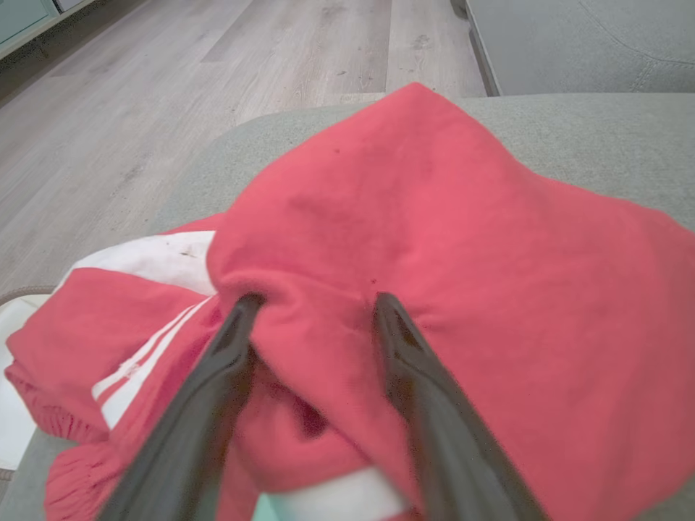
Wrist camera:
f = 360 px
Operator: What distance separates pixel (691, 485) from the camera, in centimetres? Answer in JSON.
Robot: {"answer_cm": 12.0}
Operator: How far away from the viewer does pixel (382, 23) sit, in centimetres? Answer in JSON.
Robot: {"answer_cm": 145.7}
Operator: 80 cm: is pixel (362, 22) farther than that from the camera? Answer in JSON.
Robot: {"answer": true}
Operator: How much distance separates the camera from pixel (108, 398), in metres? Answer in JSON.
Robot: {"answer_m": 0.115}
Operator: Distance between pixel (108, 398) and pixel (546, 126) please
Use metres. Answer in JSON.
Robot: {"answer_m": 0.310}
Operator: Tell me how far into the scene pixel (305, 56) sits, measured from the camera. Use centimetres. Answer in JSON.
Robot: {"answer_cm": 130.9}
